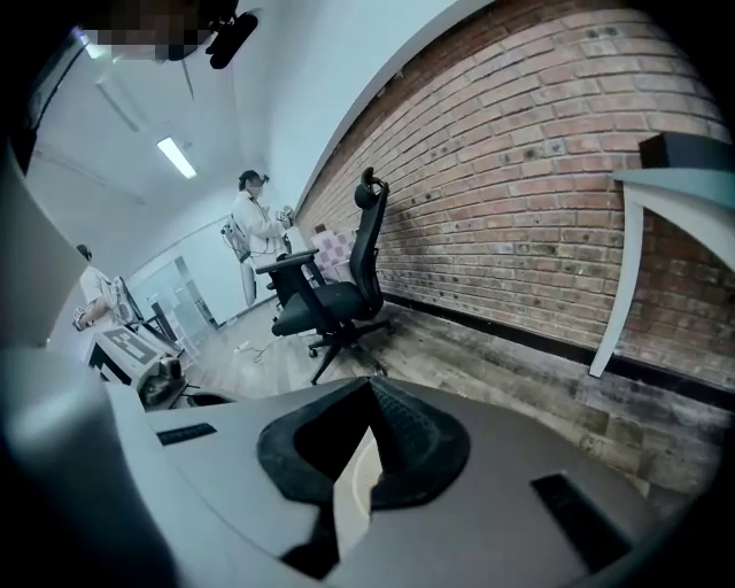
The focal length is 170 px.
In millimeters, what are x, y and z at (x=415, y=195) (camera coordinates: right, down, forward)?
(261, -547, 877)

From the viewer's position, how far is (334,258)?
1444mm

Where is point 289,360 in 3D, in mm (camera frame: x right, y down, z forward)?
(-668, 570, 1346)

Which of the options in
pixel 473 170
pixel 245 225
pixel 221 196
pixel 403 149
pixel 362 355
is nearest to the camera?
pixel 473 170

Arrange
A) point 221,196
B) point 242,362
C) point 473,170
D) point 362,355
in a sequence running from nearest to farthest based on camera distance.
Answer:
point 473,170 → point 362,355 → point 242,362 → point 221,196

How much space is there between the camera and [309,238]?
312.8cm

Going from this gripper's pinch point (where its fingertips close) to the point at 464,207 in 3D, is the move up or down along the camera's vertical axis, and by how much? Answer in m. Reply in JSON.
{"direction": "up", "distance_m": 0.447}

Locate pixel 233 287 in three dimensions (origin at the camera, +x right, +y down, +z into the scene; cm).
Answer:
(-301.0, -12.4, 329.4)

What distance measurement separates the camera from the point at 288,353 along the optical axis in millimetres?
1455

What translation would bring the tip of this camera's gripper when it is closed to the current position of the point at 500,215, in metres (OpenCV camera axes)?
(0.545, -0.372, 0.465)

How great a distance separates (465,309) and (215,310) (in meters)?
4.632

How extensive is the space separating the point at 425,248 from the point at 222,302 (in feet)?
14.072

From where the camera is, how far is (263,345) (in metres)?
1.779

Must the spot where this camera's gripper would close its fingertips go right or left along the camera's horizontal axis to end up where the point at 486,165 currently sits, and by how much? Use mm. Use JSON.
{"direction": "right", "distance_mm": 471}

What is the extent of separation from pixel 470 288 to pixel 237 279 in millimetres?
4252

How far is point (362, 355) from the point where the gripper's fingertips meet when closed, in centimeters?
106.8

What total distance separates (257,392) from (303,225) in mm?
2893

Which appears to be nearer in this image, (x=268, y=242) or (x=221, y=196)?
(x=268, y=242)

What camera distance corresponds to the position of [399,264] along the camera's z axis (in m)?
1.308

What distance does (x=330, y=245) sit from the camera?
1.402 metres

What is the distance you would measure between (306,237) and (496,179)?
3.379m

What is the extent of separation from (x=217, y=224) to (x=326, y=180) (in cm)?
312.6

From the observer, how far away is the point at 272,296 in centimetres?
376.1

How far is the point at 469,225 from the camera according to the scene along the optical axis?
27.99 inches

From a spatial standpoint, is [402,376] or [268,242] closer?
[402,376]

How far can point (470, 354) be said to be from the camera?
2.650 feet

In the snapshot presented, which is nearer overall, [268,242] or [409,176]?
[409,176]
